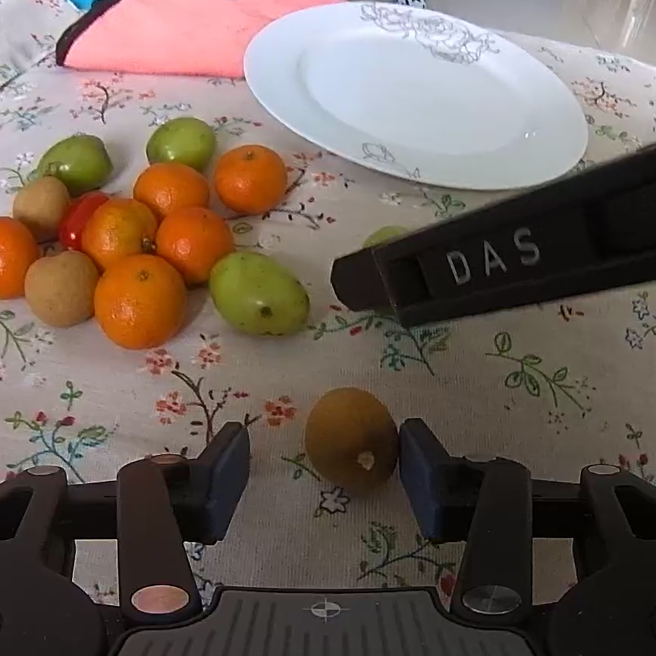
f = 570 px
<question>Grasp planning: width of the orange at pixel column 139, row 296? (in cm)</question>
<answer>3.2 cm wide.</answer>
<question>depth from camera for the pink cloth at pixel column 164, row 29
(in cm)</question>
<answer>Roughly 32.5 cm.</answer>
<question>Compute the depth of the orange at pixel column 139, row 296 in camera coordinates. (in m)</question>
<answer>0.181 m, roughly.</answer>
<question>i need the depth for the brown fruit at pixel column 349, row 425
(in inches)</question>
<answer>About 5.9 in.</answer>
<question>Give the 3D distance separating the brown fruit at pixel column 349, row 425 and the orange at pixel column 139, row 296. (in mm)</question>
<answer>I'd say 83 mm.</answer>
